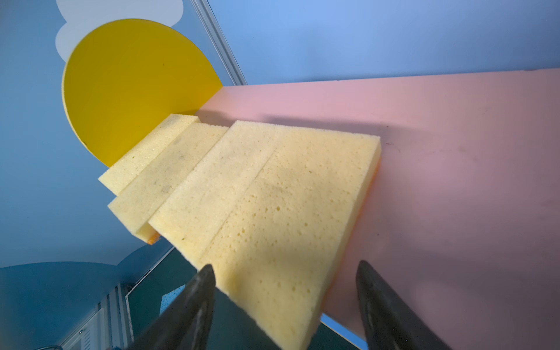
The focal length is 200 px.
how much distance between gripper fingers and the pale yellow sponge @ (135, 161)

22.3 centimetres

